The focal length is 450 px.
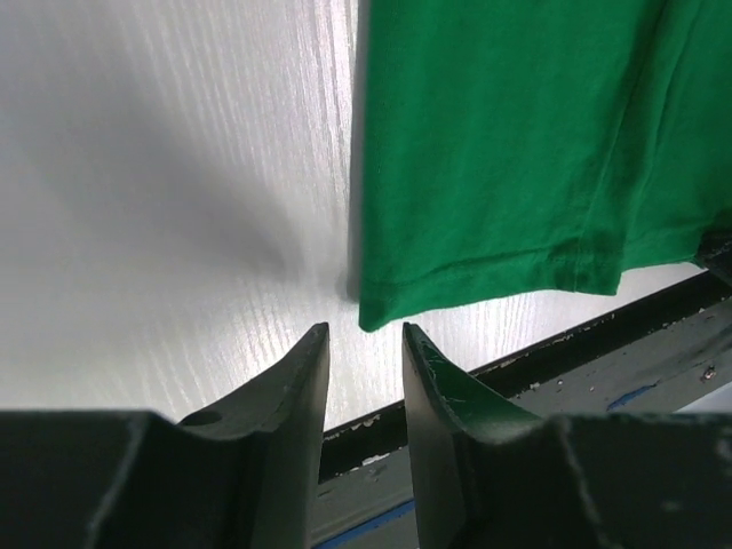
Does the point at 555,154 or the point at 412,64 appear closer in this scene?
the point at 412,64

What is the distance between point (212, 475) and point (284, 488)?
2.4cm

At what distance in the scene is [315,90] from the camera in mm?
125

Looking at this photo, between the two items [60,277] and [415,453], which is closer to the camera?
[415,453]

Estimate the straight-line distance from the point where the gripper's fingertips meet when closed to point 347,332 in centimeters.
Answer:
3.0

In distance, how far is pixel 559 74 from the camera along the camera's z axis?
0.496 feet

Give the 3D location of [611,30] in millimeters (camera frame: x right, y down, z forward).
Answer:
(83, -83, 151)

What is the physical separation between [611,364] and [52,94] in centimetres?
29.5

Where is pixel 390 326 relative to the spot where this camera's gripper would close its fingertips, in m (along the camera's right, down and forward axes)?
(0.011, 0.004, 0.036)

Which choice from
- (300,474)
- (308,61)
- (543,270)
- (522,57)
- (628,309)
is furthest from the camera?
(628,309)

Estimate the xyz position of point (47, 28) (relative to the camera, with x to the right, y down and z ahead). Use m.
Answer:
(-0.069, -0.052, 0.096)

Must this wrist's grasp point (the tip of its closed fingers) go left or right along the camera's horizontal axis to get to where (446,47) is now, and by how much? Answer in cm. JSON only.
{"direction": "right", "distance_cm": 2.5}

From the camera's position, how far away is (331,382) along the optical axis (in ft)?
0.620

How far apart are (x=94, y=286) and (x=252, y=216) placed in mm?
49

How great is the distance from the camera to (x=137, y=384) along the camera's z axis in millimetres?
152

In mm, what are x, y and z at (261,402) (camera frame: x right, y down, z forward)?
(-20, 24, 82)

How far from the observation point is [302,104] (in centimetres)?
12.5

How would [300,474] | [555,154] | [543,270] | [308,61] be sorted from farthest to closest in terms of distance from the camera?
[543,270] > [555,154] > [308,61] > [300,474]

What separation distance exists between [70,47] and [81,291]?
64mm

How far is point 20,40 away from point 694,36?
0.696 feet

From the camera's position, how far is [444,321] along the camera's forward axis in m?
0.197

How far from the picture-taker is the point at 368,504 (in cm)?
24.9

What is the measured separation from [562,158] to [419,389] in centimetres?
12.2

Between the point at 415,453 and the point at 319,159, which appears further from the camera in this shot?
the point at 319,159

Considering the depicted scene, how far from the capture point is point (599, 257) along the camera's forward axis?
0.198 metres

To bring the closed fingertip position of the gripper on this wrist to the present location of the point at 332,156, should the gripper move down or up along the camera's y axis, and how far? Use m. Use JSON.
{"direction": "up", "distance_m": 0.054}

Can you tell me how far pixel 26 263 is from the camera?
0.387ft
